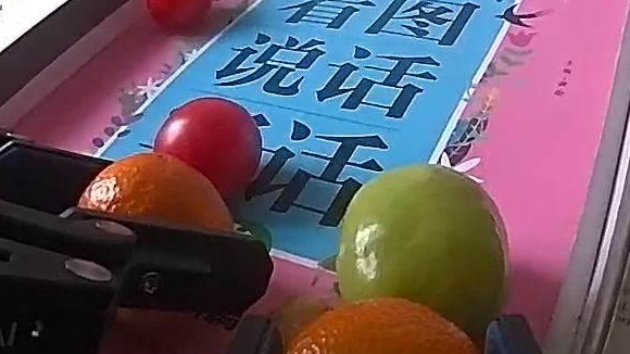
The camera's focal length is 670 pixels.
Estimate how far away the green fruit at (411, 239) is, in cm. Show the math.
Real span: about 3.7 cm
Opposite edges: (343, 217), (507, 270)
Span in pixels = sqrt((507 - 343)^2 + (270 - 217)^2) = 172 px
Depth = focal length * real span / span in pixels = 670 * 3.7 / 172 = 14.4 cm
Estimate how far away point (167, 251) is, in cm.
12.6
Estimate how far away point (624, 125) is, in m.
0.212
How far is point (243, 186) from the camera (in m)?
0.192
